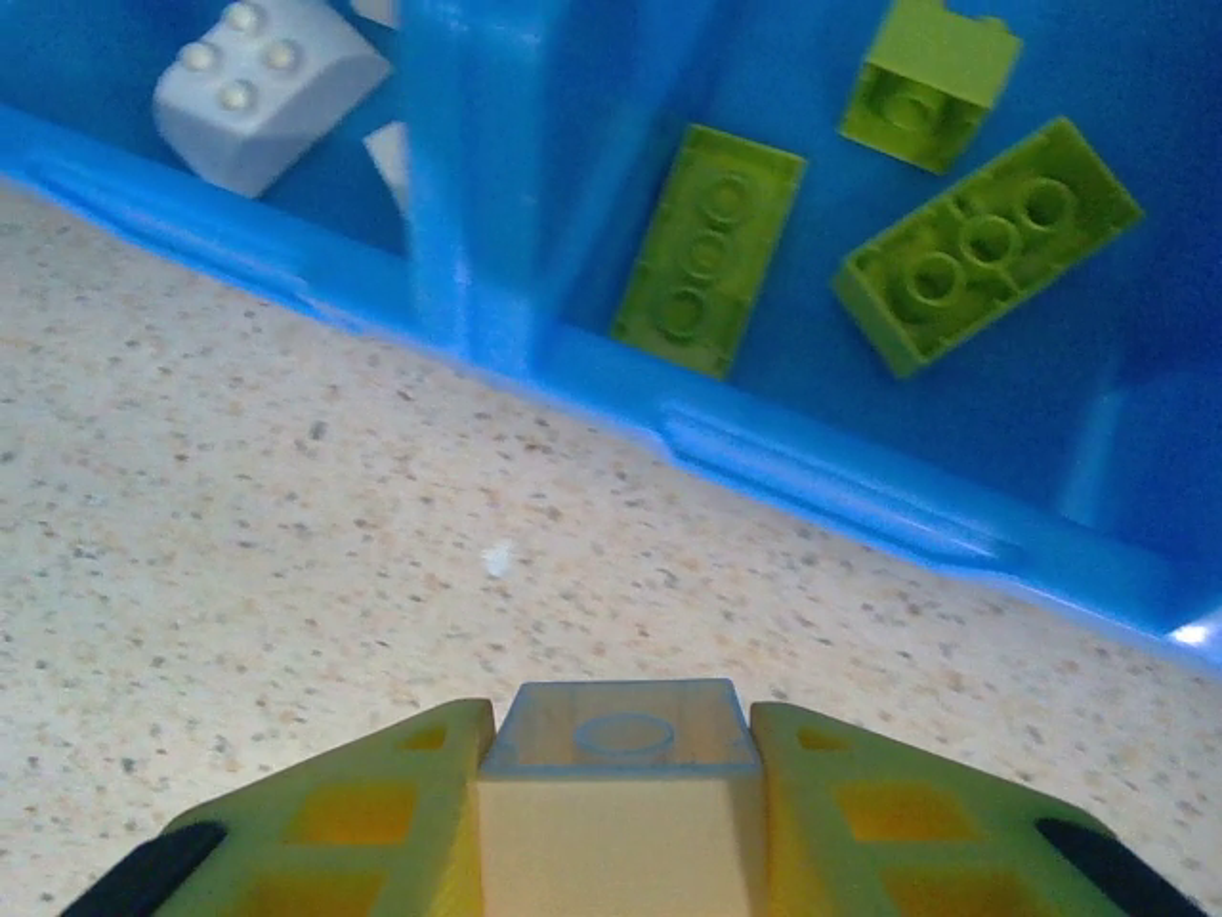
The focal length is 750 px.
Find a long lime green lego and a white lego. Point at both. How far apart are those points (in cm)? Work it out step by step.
Long lime green lego: at (1045, 205), depth ≈ 17.9 cm
White lego: at (252, 94), depth ≈ 19.8 cm
Gap in the image plane ≈ 20.4 cm
Depth gap = 19.8 - 17.9 = 1.9 cm
Straight-line distance = √(gap in the image plane² + depth gap²) = √(20.4² + 1.9²) = 20.5 cm
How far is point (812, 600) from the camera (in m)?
0.20
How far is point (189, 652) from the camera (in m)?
0.21
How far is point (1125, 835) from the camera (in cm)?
18.2
